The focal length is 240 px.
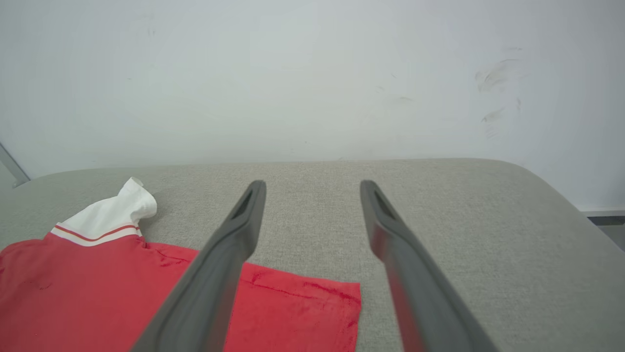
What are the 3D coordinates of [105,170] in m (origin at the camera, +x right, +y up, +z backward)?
(-0.471, 0.007, -0.536)

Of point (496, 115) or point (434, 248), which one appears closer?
point (434, 248)

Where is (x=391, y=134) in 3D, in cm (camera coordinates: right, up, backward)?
(19.7, 9.7, -59.3)

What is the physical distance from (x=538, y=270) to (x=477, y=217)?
3.27 inches

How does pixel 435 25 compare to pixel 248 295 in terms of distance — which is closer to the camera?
pixel 248 295

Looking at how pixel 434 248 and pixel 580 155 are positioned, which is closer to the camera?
pixel 434 248

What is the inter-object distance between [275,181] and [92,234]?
0.878ft

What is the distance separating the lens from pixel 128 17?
1.660 ft

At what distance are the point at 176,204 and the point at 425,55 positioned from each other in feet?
1.814

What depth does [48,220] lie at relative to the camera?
1.238 ft

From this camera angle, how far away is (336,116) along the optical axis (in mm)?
581

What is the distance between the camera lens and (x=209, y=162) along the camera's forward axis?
686mm

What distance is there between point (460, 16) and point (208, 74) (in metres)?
0.543

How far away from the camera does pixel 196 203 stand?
37.6 cm

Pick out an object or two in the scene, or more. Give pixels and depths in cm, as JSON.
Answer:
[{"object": "garment", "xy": [97, 289], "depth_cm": 25.9}]

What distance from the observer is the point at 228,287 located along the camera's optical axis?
68mm

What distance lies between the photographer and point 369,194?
9.5 centimetres

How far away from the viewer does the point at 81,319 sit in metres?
0.233
